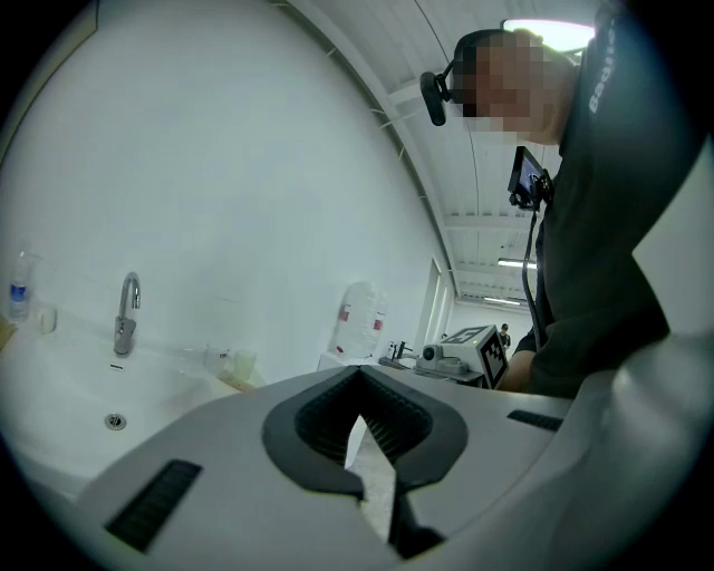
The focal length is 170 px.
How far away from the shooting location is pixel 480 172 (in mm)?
1560

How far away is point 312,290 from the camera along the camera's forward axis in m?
0.905

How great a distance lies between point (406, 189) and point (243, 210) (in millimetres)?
1639

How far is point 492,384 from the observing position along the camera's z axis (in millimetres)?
144

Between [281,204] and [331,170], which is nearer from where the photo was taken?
[281,204]

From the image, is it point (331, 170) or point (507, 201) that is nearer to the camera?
point (331, 170)

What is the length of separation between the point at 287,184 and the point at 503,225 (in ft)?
9.584

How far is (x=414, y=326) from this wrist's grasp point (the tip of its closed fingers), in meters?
2.200

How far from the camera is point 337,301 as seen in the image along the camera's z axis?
105.6 centimetres

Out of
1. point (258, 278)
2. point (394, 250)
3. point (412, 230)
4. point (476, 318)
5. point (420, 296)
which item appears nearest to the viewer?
point (258, 278)

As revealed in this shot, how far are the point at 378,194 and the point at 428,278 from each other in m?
1.532

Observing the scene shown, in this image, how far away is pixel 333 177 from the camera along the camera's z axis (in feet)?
2.921

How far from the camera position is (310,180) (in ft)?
2.565

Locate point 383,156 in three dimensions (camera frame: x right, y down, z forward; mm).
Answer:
(220, -1136, 1262)

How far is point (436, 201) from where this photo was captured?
207.0 cm

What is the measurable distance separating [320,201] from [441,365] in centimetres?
92.8

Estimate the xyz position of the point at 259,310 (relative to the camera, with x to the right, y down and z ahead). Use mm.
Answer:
(-439, 112, 682)

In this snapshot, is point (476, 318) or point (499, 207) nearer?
point (499, 207)

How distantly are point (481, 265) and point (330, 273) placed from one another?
3616 mm

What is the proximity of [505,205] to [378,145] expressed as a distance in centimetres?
204.5

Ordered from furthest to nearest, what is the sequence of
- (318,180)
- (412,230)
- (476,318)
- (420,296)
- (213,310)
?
(476,318)
(420,296)
(412,230)
(318,180)
(213,310)

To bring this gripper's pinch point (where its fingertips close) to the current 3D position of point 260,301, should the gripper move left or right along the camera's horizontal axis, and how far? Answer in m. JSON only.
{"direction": "left", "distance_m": 0.440}

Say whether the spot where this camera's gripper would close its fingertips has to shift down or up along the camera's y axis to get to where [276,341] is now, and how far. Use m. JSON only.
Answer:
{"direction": "down", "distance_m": 0.225}

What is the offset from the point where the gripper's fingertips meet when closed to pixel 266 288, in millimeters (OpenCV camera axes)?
(-419, -41, 587)

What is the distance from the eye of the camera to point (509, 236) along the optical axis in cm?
219.4

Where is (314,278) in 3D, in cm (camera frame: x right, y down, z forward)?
(-24.1, -4.0, 90.2)

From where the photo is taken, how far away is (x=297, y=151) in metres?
0.684
